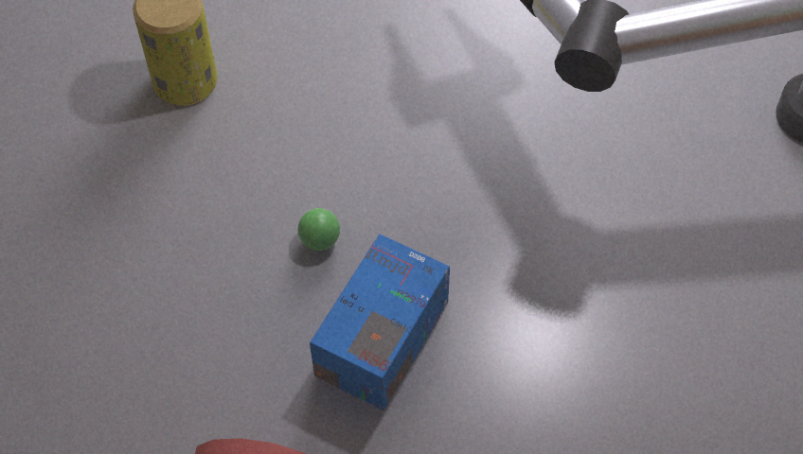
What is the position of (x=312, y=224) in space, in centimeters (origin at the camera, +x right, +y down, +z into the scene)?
(-8.3, -0.2, 124.1)

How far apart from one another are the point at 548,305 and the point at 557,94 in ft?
0.795

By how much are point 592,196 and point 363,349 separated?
301mm

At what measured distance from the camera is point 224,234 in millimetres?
1281

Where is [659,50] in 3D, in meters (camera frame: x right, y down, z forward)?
(0.212, -0.145, 1.105)

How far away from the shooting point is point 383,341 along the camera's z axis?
1145 mm

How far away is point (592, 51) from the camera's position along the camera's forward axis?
3.557 ft

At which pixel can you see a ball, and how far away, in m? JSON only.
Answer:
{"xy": [318, 229], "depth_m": 1.240}

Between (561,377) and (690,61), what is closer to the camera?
(561,377)

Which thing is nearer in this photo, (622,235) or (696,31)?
(696,31)

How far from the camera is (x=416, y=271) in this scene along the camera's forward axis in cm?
117.9

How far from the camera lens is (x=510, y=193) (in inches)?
51.27

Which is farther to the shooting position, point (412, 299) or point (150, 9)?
point (150, 9)

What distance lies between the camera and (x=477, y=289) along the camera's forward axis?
1248 millimetres

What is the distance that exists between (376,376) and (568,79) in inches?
11.70

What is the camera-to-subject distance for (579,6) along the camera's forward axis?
44.26 inches

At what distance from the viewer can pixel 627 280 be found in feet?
4.108
